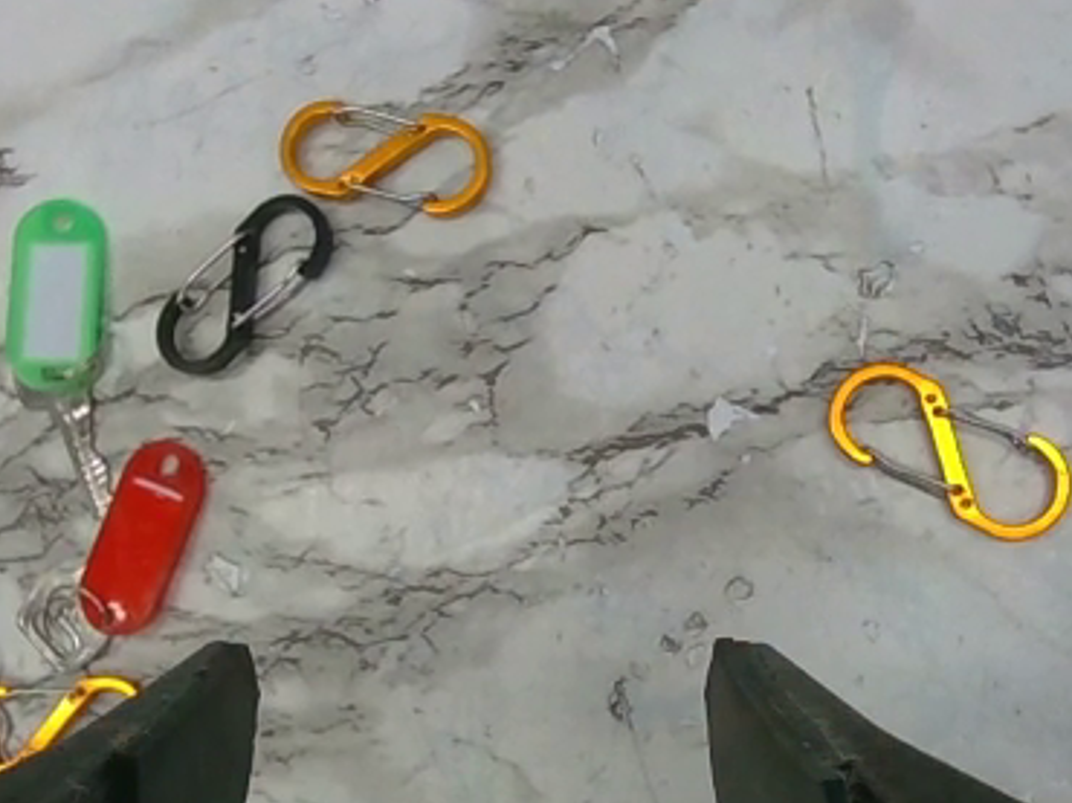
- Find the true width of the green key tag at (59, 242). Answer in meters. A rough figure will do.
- It measures about 0.02 m.
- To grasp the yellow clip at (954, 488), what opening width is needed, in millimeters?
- That'd be about 18 mm.
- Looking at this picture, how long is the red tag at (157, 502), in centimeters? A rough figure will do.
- 5 cm end to end.
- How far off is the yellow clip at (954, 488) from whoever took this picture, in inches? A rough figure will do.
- I'd say 9 in.
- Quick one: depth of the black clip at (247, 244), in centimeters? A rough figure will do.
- Roughly 27 cm from the viewpoint.
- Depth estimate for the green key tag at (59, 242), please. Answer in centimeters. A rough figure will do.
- The green key tag at (59, 242) sits about 28 cm away.
